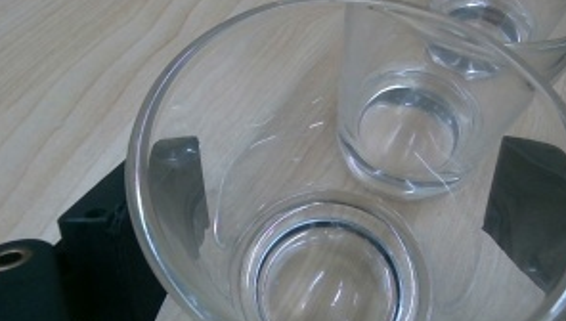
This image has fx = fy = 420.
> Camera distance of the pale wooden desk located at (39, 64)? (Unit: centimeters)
About 20.7 cm.
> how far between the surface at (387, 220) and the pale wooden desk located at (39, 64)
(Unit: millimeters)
Best guess: 177 mm.
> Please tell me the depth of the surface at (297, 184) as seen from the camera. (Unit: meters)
Roughly 0.155 m.
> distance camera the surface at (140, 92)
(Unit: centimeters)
About 19.6 cm.
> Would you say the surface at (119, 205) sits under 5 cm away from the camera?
Nope.
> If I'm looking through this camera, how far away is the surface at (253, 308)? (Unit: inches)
Estimated at 5.2 in.
